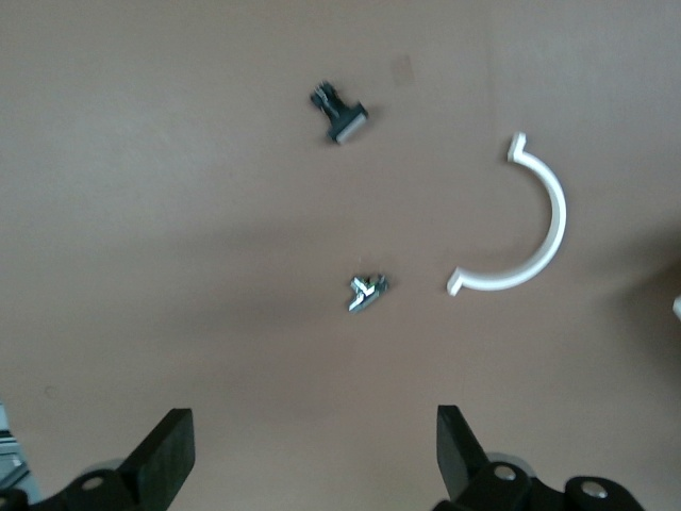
Question: how far forward must the claw go to be level with the white clip at column 559, row 217
A. 30.8 cm
B. 14.6 cm
C. 3.3 cm
D. 7.0 cm
Answer: A

Question: Is the white clip at column 559, row 217 left or right of the gripper, and by how much?
A. 25.3 cm to the right
B. 25.3 cm to the left
Answer: A

